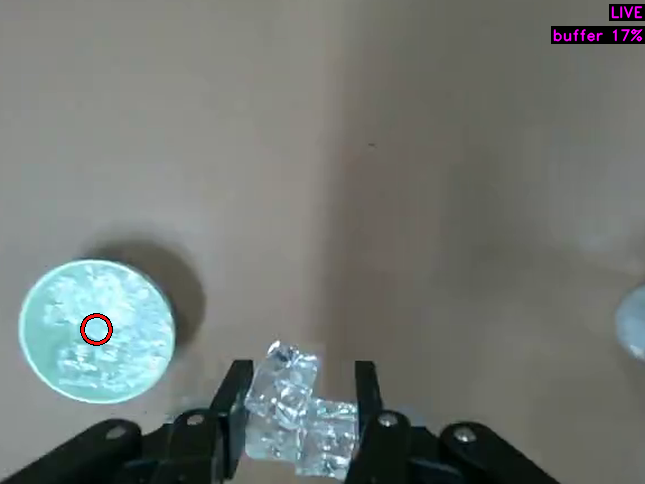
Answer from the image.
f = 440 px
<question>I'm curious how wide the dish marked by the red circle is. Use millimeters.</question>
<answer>139 millimeters</answer>
